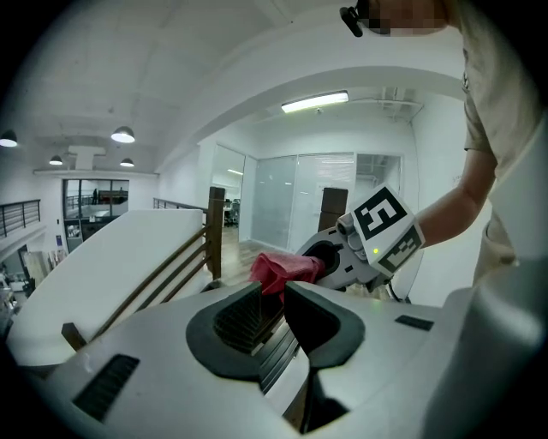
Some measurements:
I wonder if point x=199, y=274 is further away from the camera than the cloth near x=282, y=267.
yes
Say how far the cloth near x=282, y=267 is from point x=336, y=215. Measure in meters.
Roughly 0.716 m in a straight line.
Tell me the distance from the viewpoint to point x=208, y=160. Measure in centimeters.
Maybe 244.1 cm.
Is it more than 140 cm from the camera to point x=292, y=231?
yes
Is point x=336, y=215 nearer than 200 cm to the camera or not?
yes
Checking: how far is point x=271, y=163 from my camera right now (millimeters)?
Its depth is about 3444 mm.
